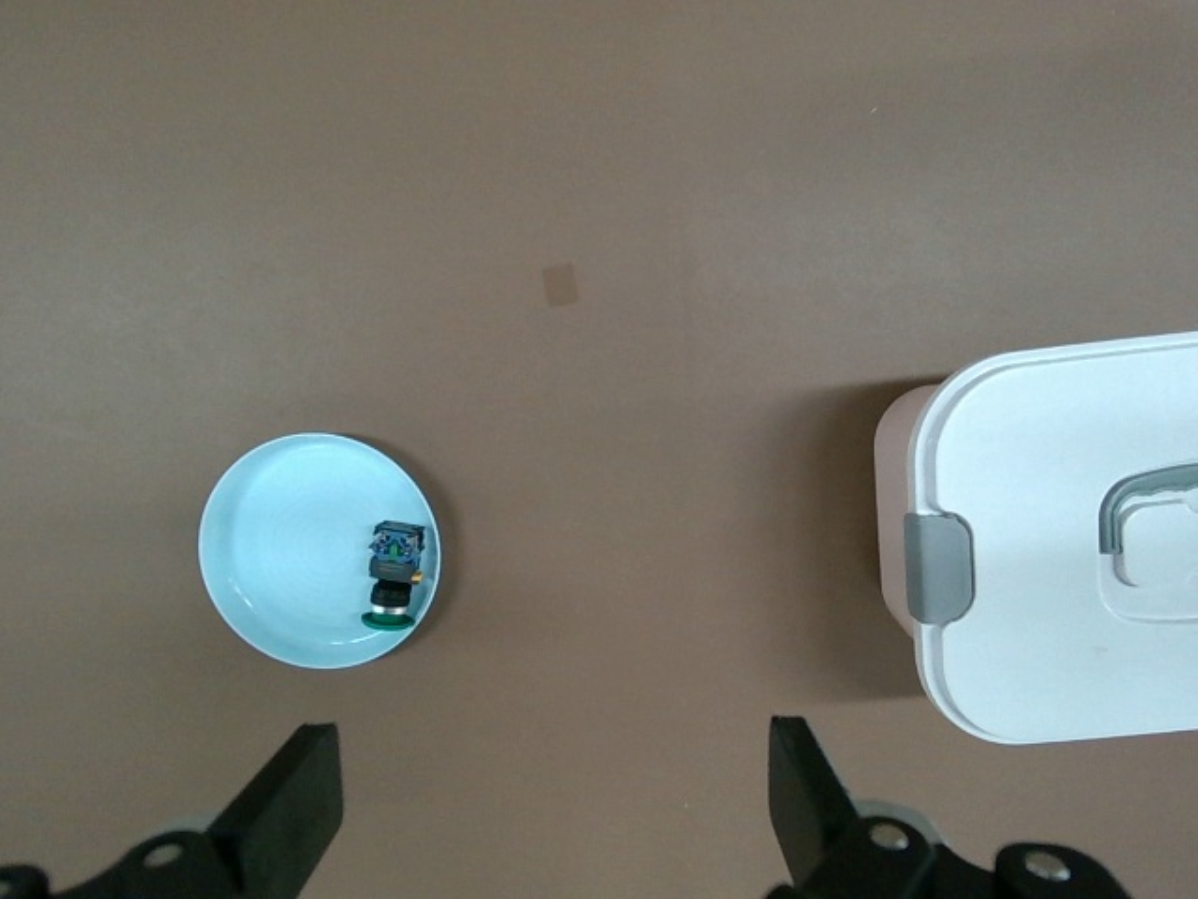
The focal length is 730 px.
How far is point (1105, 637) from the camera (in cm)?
41.9
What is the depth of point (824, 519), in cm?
57.0
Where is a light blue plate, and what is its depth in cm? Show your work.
Location: (296, 506)
Edge pixels: (199, 551), (438, 551)
Apparent size = 438 - 199 = 239 px
True size ≈ 18.2 cm
Depth = focal length · true size / apparent size = 730 · 18.2 / 239 = 55.6 cm
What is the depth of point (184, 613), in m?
0.575
